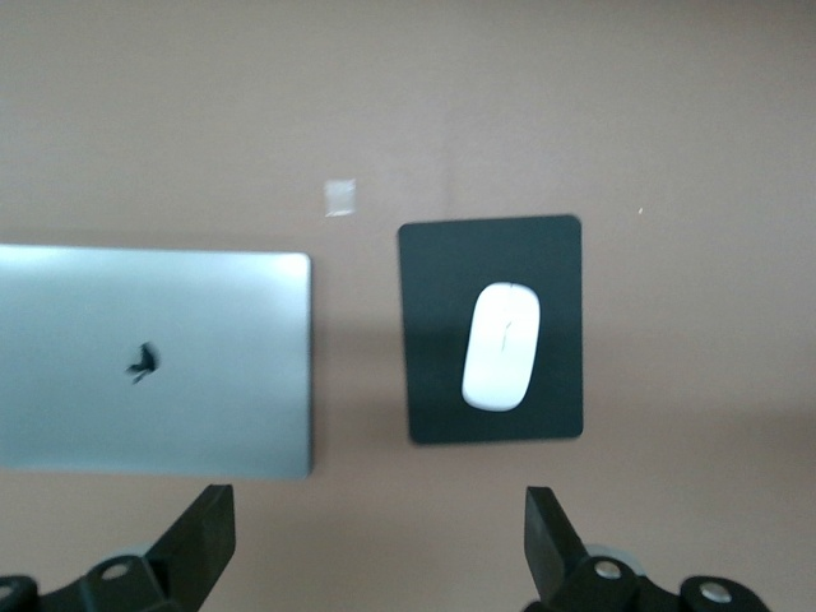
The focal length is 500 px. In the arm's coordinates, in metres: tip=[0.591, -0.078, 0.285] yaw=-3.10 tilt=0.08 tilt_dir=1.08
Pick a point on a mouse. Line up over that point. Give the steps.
Mouse: pixel (500, 357)
Spot straight below the gripper: (413, 330)
Error right in the image ≈ 0.079 m
Error up in the image ≈ -0.026 m
Image right, in the arm's axes = (cos(yaw), sin(yaw)) = (cos(-3.10), sin(-3.10)) = (-0.999, -0.042)
Image up, in the arm's axes = (-sin(yaw), cos(yaw)) = (0.042, -0.999)
Move = error right × image right + error up × image up = 0.079 × (-0.999, -0.042) + (-0.026) × (0.042, -0.999) = (-0.080, 0.023) m
Target = tip + move = (0.591, -0.078) + (-0.080, 0.023) = (0.511, -0.055) m
Distance to move = √((-0.080)² + 0.023²) = 0.083 m
Lined up before moving (within 0.02 m)? 0.083 ≥ 0.02, so no
